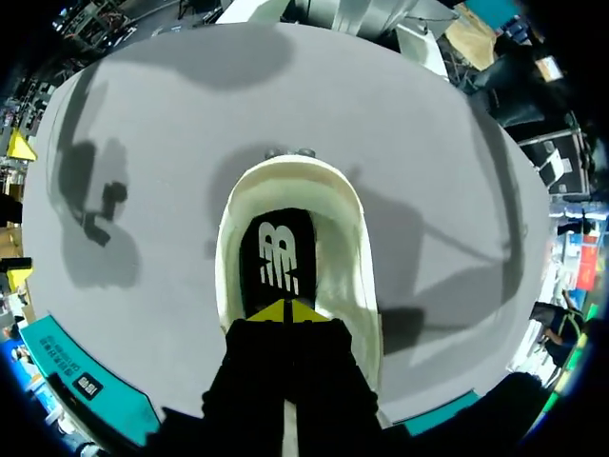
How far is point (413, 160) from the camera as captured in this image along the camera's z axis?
0.190 m

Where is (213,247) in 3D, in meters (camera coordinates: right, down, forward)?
(-0.079, 0.018, 0.180)

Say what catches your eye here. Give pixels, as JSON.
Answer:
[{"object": "black insole", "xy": [277, 252]}]

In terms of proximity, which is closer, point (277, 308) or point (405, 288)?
point (277, 308)

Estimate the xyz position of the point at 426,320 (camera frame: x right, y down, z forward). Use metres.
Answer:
(0.168, 0.120, 0.201)

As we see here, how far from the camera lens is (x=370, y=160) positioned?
7.34 inches

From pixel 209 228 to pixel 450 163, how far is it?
0.293 meters

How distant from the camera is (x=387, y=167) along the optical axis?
0.188 metres

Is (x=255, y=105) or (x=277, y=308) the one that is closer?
(x=277, y=308)

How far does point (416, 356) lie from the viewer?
0.668 ft

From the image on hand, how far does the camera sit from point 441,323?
20.4 cm

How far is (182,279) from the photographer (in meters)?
0.178

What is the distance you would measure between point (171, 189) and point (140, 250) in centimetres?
7.9

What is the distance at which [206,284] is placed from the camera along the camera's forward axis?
7.10 inches

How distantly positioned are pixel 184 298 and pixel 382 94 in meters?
0.318

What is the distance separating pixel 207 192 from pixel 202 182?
0.012m

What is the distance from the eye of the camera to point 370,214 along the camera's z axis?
0.618ft

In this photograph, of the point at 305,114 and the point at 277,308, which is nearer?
the point at 277,308
